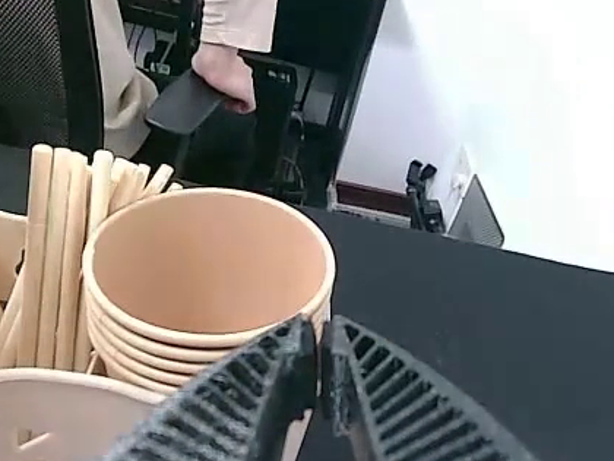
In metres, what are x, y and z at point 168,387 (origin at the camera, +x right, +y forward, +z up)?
(-0.039, 0.192, -0.044)

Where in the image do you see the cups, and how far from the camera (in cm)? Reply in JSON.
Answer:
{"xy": [208, 272], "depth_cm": 24.3}

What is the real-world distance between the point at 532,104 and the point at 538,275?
86.0 cm

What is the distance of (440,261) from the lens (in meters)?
0.579

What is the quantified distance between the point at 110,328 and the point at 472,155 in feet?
4.922

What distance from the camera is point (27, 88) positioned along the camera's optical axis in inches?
33.30

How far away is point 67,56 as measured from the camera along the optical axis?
2.683ft

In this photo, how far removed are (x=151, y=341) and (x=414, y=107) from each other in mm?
1724

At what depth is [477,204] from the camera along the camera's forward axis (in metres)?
1.571

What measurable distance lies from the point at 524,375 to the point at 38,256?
377 mm

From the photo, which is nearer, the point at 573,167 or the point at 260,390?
the point at 260,390

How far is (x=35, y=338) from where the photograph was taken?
21.9 cm

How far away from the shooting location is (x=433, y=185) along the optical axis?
182.2 centimetres

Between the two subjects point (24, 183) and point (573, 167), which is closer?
point (24, 183)

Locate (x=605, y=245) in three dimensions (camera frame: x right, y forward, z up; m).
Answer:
(0.503, 1.090, -0.025)

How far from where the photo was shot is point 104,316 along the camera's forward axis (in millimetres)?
191

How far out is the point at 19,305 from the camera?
22.1 cm

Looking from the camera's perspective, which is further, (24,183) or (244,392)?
(24,183)
